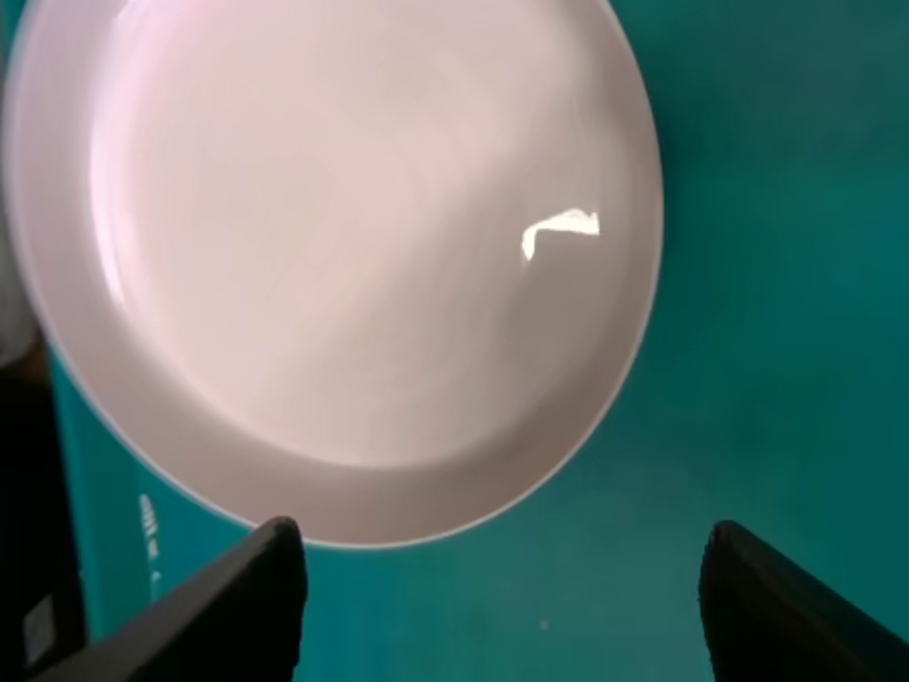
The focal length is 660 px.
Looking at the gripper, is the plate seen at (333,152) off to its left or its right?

left

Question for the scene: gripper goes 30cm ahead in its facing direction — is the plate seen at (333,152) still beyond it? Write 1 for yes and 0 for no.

0

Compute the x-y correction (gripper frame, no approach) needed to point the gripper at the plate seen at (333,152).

left by 4.6cm, up by 3.7cm

